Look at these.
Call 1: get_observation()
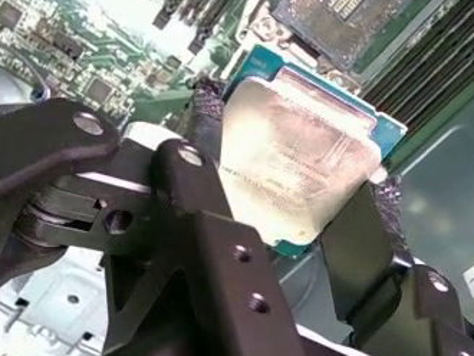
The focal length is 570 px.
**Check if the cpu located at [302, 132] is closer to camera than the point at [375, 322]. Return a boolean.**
false

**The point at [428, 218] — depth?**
11.4 inches from the camera.

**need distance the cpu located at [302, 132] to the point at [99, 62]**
I'd say 7.8 inches.

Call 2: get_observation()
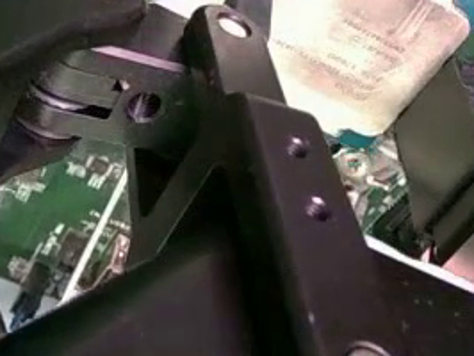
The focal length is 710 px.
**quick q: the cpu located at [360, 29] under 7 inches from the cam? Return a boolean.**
true

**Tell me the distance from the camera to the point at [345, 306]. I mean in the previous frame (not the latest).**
It's about 5.3 inches away.

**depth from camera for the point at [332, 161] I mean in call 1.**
About 5.7 inches.

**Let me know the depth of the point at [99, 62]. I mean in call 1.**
12.2 inches from the camera.

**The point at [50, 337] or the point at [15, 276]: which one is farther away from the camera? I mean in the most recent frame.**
The point at [15, 276] is further.

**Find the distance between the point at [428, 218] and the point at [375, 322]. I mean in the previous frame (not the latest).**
approx 7.2 inches

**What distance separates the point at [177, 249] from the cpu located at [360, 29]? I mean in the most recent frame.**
That's roughly 3.2 inches.

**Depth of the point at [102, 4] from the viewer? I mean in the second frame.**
Its depth is about 3.9 inches.

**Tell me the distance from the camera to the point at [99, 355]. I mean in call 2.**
Approximately 2.5 inches.

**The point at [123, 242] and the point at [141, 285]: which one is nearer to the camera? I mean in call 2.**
The point at [141, 285] is in front.

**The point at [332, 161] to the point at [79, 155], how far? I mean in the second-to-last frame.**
They're about 2.8 inches apart.

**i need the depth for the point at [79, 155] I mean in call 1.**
Close to 3.8 inches.

